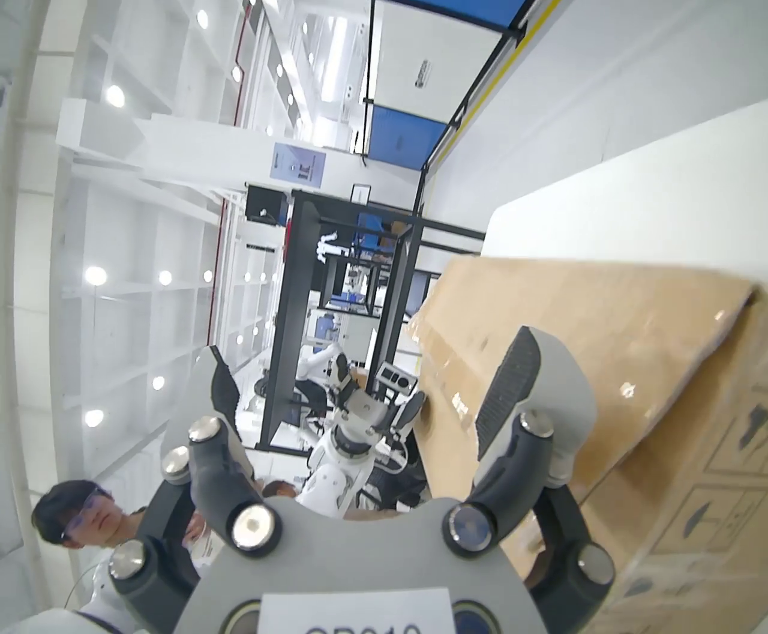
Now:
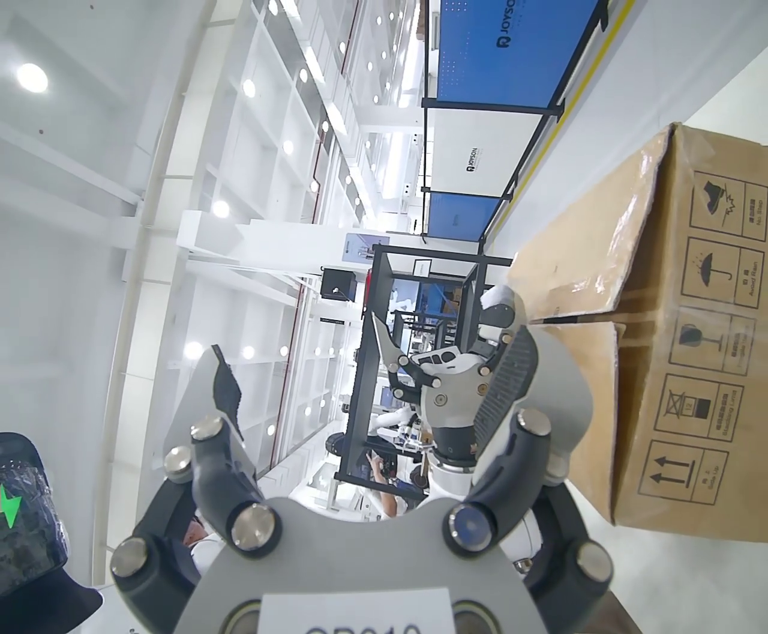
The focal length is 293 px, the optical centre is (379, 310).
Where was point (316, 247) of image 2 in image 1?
[238, 157]
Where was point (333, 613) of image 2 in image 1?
on the gripper
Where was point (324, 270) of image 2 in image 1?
[248, 187]
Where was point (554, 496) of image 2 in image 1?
on the gripper
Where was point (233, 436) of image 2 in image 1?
on the gripper
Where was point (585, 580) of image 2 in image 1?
on the gripper
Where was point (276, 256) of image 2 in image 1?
[189, 164]
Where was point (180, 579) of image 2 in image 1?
on the gripper
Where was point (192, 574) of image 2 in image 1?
on the gripper
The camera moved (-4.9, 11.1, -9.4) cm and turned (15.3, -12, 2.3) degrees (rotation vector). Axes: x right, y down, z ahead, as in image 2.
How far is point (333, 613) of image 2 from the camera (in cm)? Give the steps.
Same point in image 1: it moves with the camera, so can't triangulate
Depth by eye ≈ 4.5 cm
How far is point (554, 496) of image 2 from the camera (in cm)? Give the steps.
Same point in image 1: it moves with the camera, so can't triangulate
Depth by eye ≈ 7.3 cm
